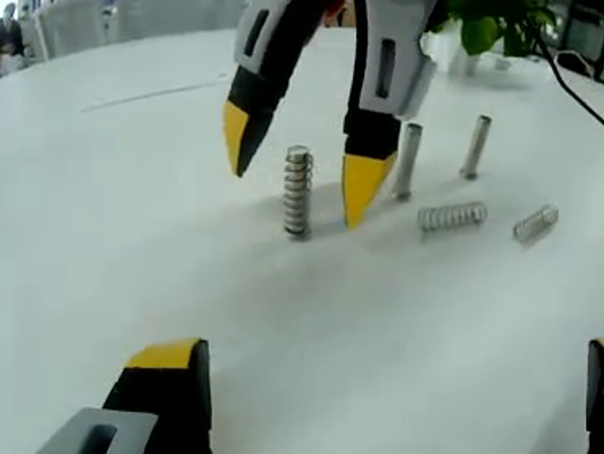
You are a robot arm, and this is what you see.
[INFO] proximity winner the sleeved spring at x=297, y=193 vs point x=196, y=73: The sleeved spring at x=297, y=193.
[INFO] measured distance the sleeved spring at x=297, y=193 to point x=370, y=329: 9 cm.
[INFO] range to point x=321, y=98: 44 cm.
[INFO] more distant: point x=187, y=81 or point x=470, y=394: Point x=187, y=81.
